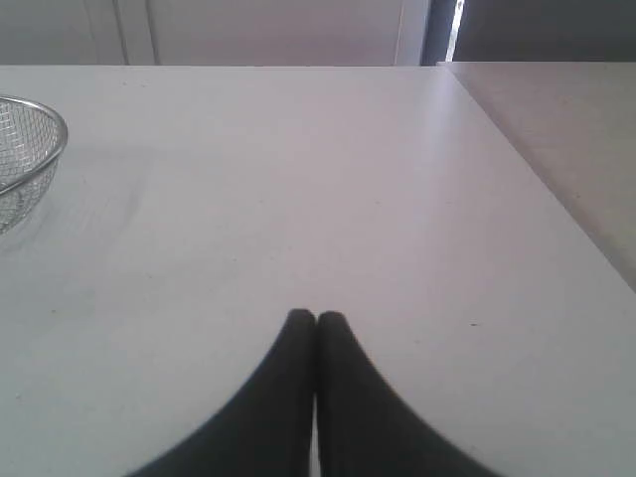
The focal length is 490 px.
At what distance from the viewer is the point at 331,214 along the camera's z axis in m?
0.417

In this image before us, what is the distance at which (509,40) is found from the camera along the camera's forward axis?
91.3cm

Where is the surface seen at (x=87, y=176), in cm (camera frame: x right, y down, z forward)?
(-21.5, -3.8, 46.3)

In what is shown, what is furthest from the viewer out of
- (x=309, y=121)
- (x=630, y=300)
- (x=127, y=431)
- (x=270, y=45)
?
(x=270, y=45)

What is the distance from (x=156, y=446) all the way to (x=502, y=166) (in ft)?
1.243

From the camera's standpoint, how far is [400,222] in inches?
16.00

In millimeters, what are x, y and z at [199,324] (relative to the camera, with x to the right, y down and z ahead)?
(-78, 71, 324)

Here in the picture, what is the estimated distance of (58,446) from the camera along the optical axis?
0.260 m

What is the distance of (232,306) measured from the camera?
13.22 inches

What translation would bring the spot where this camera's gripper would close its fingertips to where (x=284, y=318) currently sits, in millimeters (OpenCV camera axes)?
(-23, 34, 207)

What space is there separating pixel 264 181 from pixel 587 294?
0.276 metres

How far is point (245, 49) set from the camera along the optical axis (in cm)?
89.1

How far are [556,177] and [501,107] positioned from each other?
15.8cm

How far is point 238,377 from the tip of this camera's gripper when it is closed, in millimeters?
189

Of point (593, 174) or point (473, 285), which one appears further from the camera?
point (593, 174)

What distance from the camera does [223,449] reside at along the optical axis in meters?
0.063

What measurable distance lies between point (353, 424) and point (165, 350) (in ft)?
0.866

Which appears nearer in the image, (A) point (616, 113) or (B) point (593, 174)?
(B) point (593, 174)

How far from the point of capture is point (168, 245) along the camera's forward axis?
38.6 centimetres

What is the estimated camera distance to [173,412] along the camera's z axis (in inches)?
10.84

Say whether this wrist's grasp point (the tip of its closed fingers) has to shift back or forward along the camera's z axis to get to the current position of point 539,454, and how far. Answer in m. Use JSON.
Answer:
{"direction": "forward", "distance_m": 0.133}

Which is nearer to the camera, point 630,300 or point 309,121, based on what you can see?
point 630,300

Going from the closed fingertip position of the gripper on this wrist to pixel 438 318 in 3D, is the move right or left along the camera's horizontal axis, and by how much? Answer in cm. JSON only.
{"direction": "right", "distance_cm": 7.9}

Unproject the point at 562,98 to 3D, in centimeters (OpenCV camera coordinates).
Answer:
(30.3, -14.5, 61.0)

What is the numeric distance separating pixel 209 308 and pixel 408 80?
0.443m

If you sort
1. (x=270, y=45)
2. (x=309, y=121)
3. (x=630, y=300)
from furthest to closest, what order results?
(x=270, y=45)
(x=309, y=121)
(x=630, y=300)

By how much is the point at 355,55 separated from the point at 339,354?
878mm
